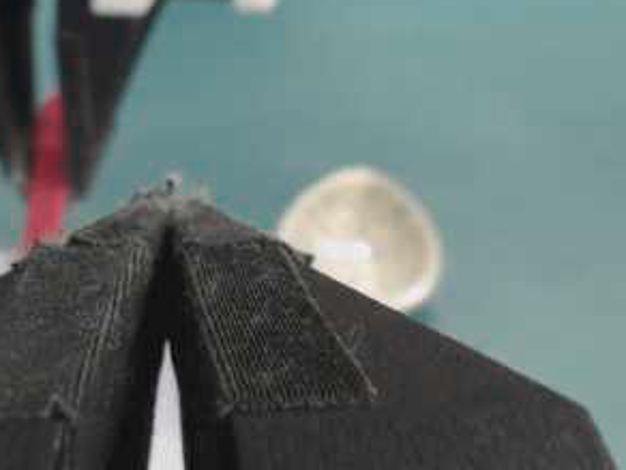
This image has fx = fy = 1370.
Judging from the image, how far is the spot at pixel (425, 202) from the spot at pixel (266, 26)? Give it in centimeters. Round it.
14 centimeters
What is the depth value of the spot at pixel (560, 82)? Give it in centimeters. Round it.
64 centimeters
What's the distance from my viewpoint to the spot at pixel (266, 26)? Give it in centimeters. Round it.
66 centimeters
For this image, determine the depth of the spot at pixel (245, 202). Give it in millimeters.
551 millimeters
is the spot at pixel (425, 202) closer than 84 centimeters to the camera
yes
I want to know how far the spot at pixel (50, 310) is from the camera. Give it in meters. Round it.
0.08 meters
